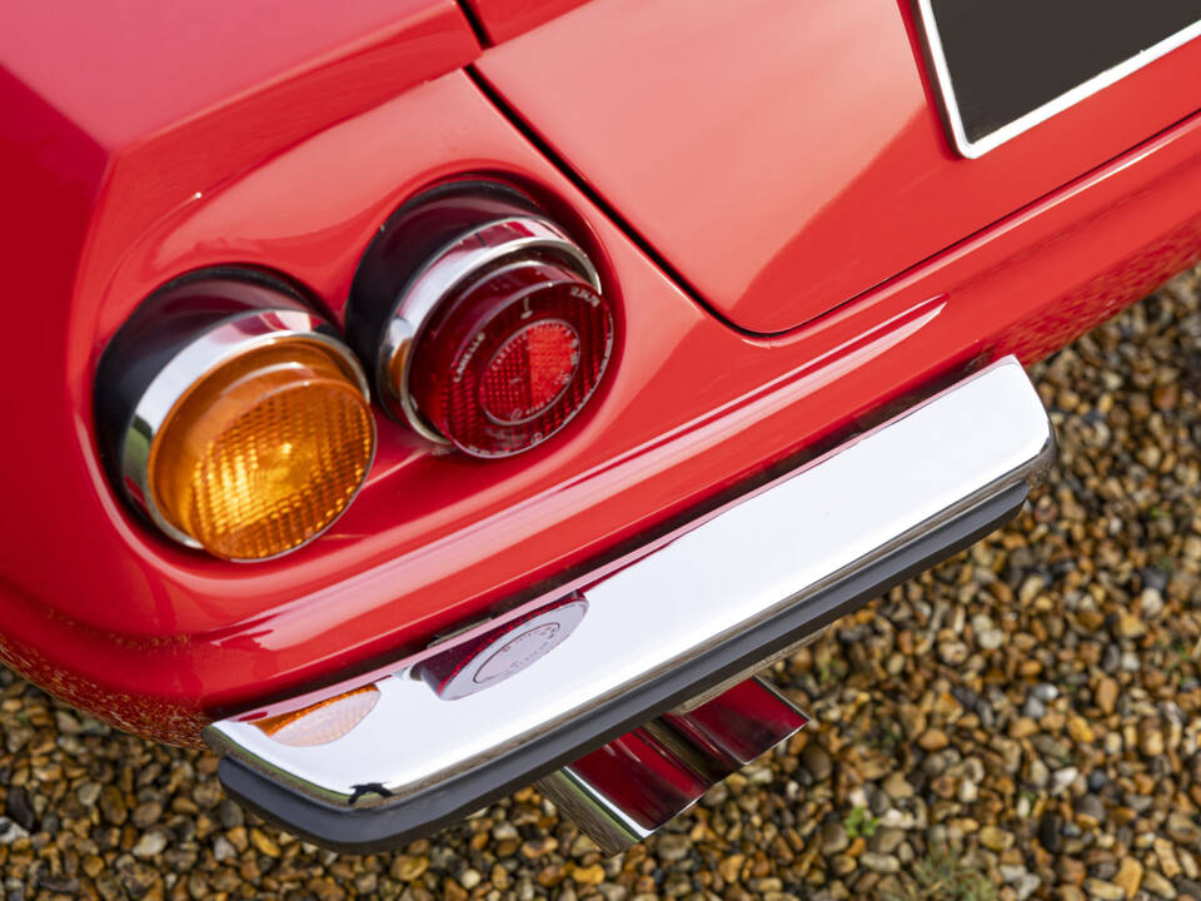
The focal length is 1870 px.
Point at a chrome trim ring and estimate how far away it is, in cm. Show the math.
Pixel: (194, 371)
Edge pixels: (121, 476), (307, 310)
Size in pixels = √((307 − 121)² + (476 − 310)²) = 249 px
Physical size ≈ 10.3 cm
Distance = focal length × physical size ÷ size in pixels = 1870 × 10.3 ÷ 249 = 77.4 cm
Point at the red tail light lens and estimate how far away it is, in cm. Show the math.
Pixel: (512, 358)
Edge pixels: (432, 426), (592, 288)
Size in pixels = √((592 − 432)² + (426 − 288)²) = 211 px
Physical size ≈ 9.4 cm
Distance = focal length × physical size ÷ size in pixels = 1870 × 9.4 ÷ 211 = 83.3 cm
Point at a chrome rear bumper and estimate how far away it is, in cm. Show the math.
Pixel: (656, 622)
Edge pixels: (274, 816), (1050, 428)
Size in pixels = √((1050 − 274)² + (816 − 428)²) = 868 px
Physical size ≈ 43.1 cm
Distance = focal length × physical size ÷ size in pixels = 1870 × 43.1 ÷ 868 = 92.9 cm
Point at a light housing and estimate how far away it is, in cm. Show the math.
Pixel: (234, 418)
Edge pixels: (139, 310), (329, 523)
Size in pixels = √((329 − 139)² + (523 − 310)²) = 285 px
Physical size ≈ 12.0 cm
Distance = focal length × physical size ÷ size in pixels = 1870 × 12.0 ÷ 285 = 78.7 cm
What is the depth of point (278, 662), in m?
0.878
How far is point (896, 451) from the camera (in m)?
0.992
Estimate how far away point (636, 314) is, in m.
0.892
